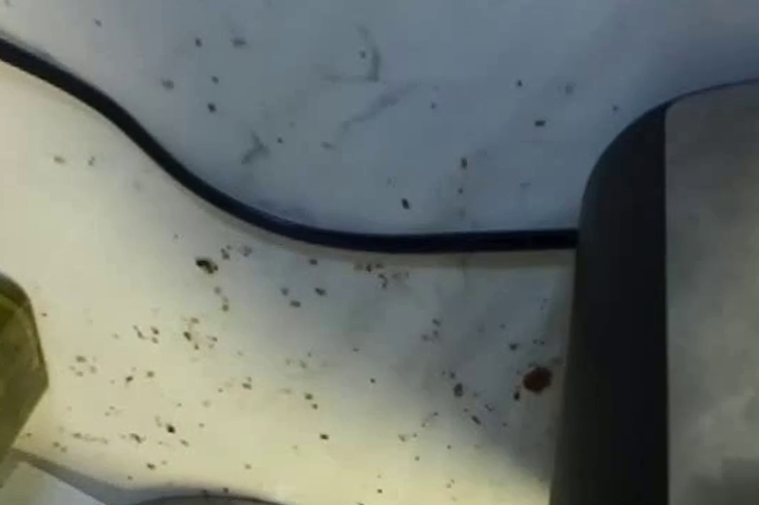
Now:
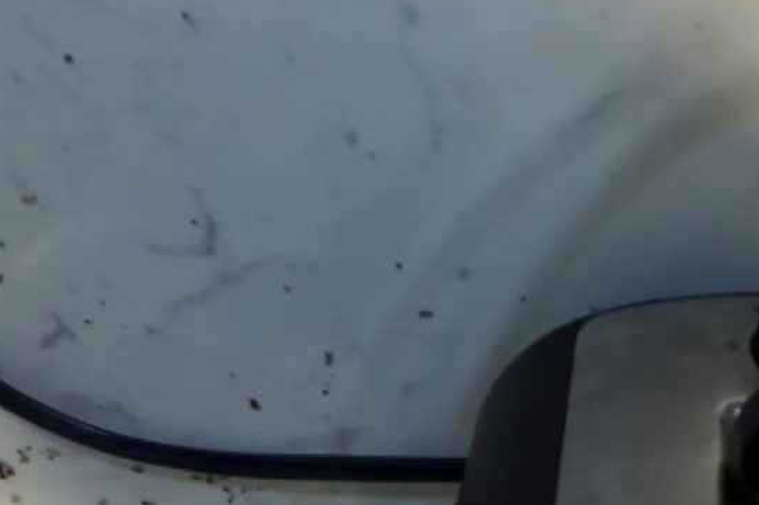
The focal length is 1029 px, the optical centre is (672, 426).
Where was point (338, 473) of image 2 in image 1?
[471, 257]
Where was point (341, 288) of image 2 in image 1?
[475, 104]
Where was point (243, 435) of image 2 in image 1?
[396, 224]
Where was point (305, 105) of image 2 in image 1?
out of view
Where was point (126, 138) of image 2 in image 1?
out of view
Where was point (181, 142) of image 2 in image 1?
out of view
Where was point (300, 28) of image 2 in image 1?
out of view
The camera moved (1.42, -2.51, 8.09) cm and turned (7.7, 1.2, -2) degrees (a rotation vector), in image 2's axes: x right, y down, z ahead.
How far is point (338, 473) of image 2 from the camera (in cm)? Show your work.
Match in image 1: (471, 257)
Lens distortion: small
Corrected for the turn = (471, 257) rotated by (-7.7, -1.2, 2) degrees = (455, 389)
Parallax in x = 455 - 338 = 117 px
Pixels from centre = 455 - 672 = -217 px
Depth = (focal length · move right - pixels from centre · move ahead) / parallax = (1029 · 1.42 - (-217) · 8.09) / 117 = (1461.18 - (-1755.53)) / 117 = 3216.71 / 117 = 27.5 cm
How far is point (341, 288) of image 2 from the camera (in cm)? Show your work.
Match in image 1: (475, 104)
Lens distortion: small
Corrected for the turn = (475, 104) rotated by (-7.7, -1.2, 2) degrees = (468, 243)
Parallax in x = 468 - 341 = 127 px
Pixels from centre = 468 - 672 = -204 px
Depth = (focal length · move right - pixels from centre · move ahead) / parallax = (1029 · 1.42 - (-204) · 8.09) / 127 = (1461.18 - (-1650.36)) / 127 = 3111.54 / 127 = 24.5 cm
